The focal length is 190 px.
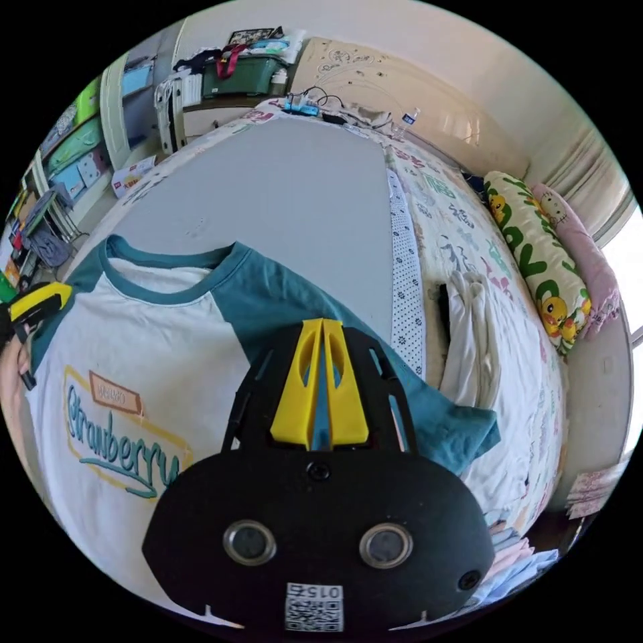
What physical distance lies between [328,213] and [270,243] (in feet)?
0.538

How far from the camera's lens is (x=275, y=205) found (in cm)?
36.0

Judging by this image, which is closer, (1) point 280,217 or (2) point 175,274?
(2) point 175,274

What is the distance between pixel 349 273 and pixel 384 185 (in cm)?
45.1

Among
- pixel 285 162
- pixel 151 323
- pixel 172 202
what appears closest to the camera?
pixel 151 323

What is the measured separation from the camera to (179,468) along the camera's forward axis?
16.6 centimetres

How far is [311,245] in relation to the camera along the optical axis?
0.340m

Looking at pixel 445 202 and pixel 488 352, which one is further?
pixel 445 202

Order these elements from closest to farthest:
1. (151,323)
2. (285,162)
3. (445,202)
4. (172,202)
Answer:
(151,323) < (172,202) < (285,162) < (445,202)

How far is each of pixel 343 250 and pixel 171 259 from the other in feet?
1.033

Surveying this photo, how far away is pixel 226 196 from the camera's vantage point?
0.343 metres

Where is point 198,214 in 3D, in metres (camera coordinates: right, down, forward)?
(-0.265, -0.239, 0.311)

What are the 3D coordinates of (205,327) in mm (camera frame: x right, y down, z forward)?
(-165, 0, 235)

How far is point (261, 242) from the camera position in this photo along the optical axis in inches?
12.50

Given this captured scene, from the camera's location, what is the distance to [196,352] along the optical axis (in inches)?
8.95

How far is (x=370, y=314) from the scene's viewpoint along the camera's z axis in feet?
1.043

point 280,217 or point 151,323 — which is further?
point 280,217

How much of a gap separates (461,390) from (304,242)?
0.392 m

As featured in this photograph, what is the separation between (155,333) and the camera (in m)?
0.214

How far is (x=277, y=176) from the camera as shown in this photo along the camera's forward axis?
15.99 inches

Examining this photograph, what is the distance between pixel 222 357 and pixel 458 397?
380 millimetres

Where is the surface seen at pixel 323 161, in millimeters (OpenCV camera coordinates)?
(0, -550, 493)

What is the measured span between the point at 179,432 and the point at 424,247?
2.049 ft
